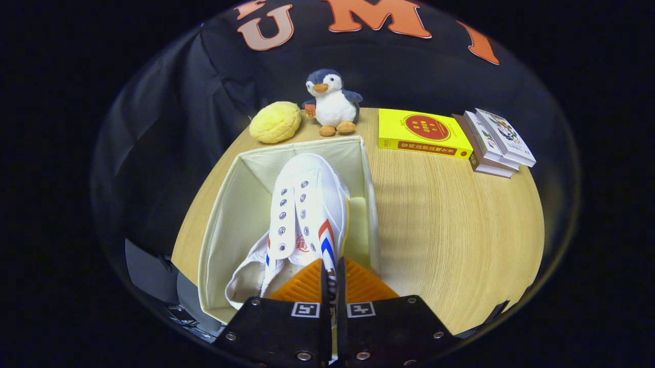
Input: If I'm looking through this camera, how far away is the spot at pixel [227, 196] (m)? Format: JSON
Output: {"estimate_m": 0.194}
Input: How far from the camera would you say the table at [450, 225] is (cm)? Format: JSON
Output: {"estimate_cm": 26.4}
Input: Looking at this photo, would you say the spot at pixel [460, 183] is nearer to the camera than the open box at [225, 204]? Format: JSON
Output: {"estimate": false}
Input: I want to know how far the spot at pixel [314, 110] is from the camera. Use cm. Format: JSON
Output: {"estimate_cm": 44.7}
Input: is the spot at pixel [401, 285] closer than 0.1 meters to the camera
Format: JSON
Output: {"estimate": false}
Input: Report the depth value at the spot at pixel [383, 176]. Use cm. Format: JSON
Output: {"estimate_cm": 35.9}
